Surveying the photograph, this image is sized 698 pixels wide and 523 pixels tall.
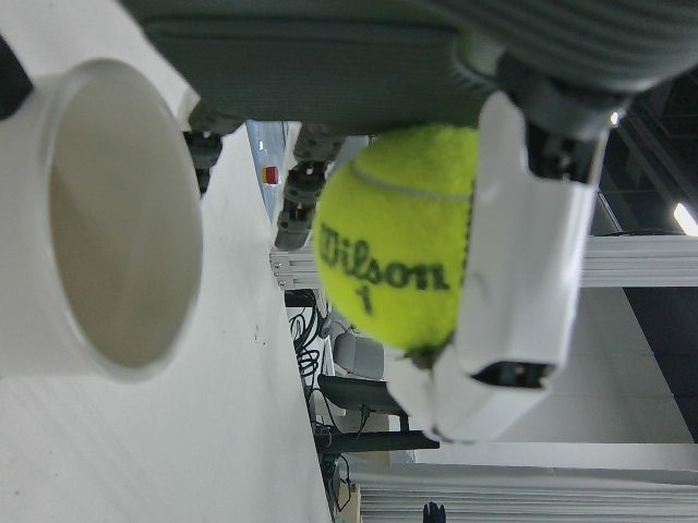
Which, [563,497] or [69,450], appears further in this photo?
[563,497]

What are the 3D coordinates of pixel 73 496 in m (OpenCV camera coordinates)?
(-0.143, 0.123, 0.260)

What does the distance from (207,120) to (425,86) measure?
0.102 metres

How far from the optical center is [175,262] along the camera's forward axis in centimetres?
19.3

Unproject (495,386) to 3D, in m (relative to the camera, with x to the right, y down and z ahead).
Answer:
(0.026, 0.023, 0.090)

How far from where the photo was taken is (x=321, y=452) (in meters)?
1.102

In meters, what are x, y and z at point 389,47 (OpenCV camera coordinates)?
(0.007, -0.039, 0.091)

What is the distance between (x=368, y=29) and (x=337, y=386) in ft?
3.050

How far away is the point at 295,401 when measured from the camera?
799 mm

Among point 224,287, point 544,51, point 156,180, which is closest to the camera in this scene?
point 544,51

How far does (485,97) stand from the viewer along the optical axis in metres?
0.106

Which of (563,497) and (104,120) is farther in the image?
(563,497)

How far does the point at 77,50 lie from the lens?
26.5 centimetres

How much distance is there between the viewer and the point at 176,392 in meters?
0.379

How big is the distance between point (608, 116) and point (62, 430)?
0.276 metres

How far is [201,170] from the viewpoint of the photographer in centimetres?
21.4

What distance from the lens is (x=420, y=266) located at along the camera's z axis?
4.36 inches

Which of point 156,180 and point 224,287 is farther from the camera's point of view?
point 224,287

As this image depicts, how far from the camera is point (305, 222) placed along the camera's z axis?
236 millimetres

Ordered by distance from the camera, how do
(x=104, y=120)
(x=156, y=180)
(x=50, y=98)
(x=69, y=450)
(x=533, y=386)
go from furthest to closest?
(x=69, y=450) > (x=156, y=180) > (x=104, y=120) > (x=50, y=98) > (x=533, y=386)

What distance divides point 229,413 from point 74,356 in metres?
0.406

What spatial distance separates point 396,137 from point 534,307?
0.176ft

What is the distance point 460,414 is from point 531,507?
8.270 feet
